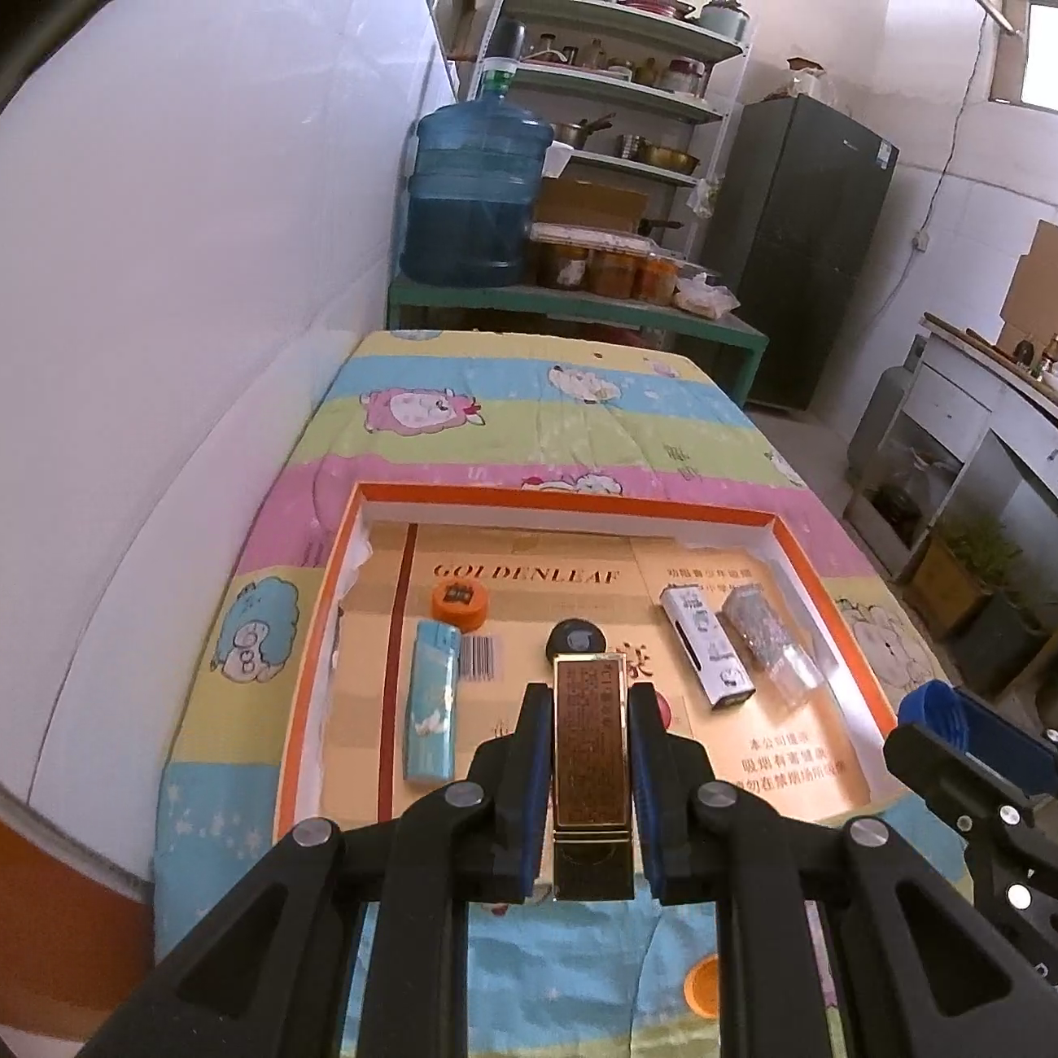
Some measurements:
How far does the camera sit from the striped cartoon bedspread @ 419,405, in inches? Answer in JSON. Answer: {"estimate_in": 17.5}
What's the distance from my viewpoint to the orange cap @ 460,601, in inches? Answer in JSON. Answer: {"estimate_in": 9.8}
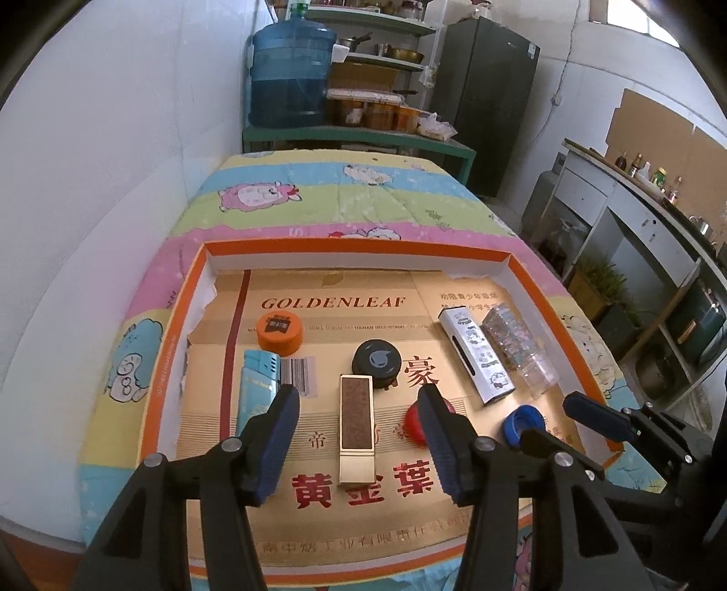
How far does the camera sit from the orange cap, in inches? Answer in JSON. Answer: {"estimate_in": 6.6}
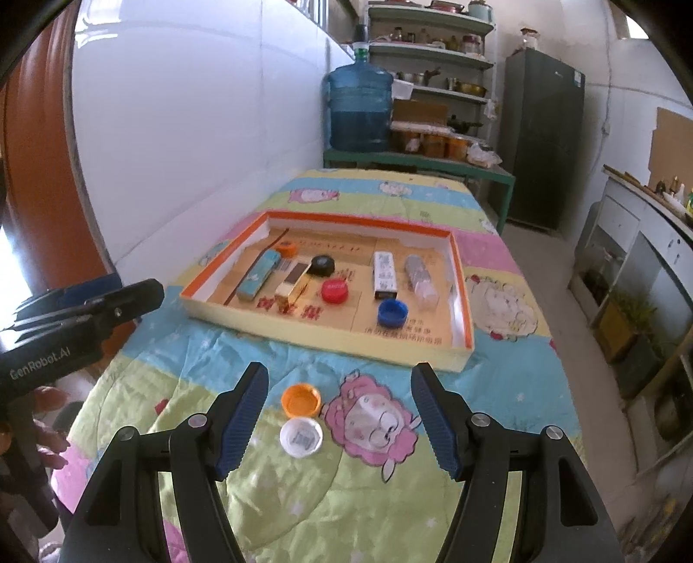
How far does the camera sit from the blue cap, in inches? Answer in JSON. Answer: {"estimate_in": 10.8}
